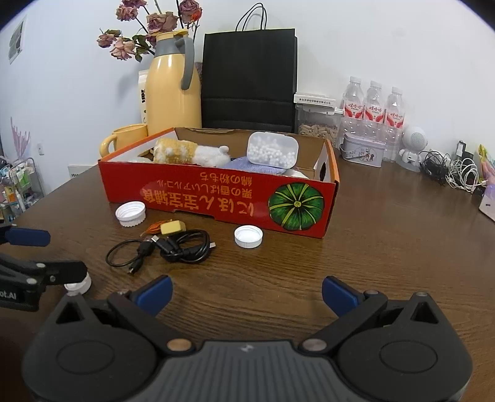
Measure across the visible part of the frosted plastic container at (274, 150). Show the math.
Real size ≈ 6.6 cm
Opposite edges: (247, 145), (297, 153)
Size in the image = √((297 - 247)² + (153 - 145)²) = 51 px
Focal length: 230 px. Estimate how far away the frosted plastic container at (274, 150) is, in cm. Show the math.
Depth = focal length × real size / size in the image = 230 × 6.6 / 51 = 29.8 cm
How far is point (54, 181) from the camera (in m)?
1.14
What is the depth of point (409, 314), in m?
0.06
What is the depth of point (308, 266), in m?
0.22
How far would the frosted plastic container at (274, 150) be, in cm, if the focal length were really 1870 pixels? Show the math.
Depth = focal length × real size / size in the image = 1870 × 6.6 / 51 = 242.0 cm
